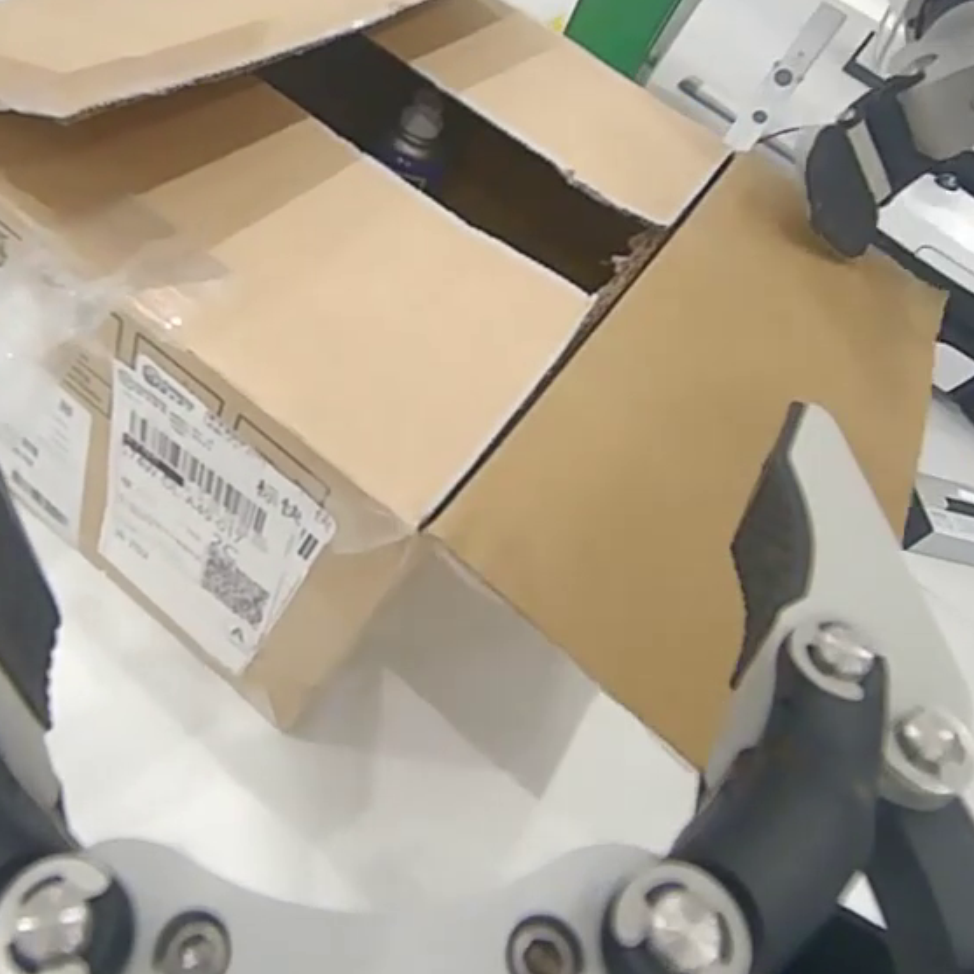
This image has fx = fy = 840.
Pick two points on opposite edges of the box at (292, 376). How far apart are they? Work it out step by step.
Physical span ≈ 32.0 cm
Edge pixels: (108, 573), (592, 58)
Apparent span = √((592 − 108)² + (573 − 58)²) = 707 px
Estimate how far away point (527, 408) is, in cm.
23.2
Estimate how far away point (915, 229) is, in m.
1.644
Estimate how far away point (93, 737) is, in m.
0.306
